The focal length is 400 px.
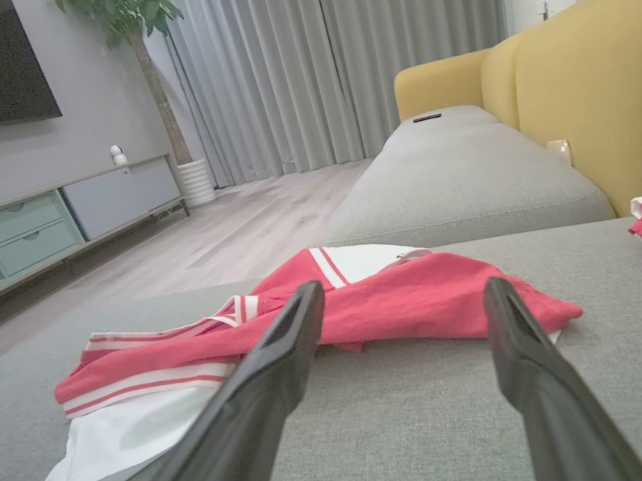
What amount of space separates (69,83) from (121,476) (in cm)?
333.9

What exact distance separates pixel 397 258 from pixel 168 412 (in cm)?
21.1

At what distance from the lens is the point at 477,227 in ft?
2.14

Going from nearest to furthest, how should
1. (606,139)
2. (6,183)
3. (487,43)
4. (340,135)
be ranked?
(606,139)
(6,183)
(487,43)
(340,135)

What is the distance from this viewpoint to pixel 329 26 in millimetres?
3636

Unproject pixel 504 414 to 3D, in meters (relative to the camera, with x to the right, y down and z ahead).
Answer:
(0.105, 0.102, 0.211)

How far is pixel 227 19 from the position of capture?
3.82 meters

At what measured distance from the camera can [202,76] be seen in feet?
13.36

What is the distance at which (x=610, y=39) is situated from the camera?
0.59 meters

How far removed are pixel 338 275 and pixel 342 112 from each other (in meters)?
3.76

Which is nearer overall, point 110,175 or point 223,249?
point 223,249

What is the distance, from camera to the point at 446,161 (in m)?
0.99

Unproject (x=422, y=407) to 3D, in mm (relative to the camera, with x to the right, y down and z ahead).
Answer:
(62, 105, 236)

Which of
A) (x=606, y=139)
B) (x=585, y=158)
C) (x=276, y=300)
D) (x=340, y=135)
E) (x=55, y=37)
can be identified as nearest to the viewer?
(x=276, y=300)

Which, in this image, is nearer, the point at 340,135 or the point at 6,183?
the point at 6,183

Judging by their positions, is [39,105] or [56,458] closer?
[56,458]

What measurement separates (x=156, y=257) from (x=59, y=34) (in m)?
1.76

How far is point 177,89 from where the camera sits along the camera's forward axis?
4.10 metres

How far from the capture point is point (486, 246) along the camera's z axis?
0.43m

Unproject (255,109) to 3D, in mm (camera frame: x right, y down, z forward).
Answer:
(-609, -1262, 4077)

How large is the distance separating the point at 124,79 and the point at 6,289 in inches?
80.36

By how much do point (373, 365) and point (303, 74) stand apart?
390.1 cm

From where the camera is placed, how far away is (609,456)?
0.05 m
